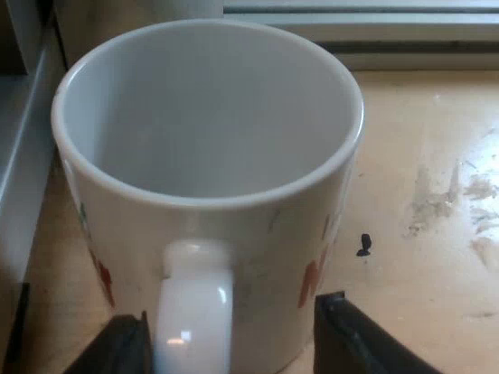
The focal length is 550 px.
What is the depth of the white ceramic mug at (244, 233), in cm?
18.3
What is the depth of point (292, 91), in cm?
17.3
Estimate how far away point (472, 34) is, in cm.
30.9
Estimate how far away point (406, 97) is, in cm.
30.9
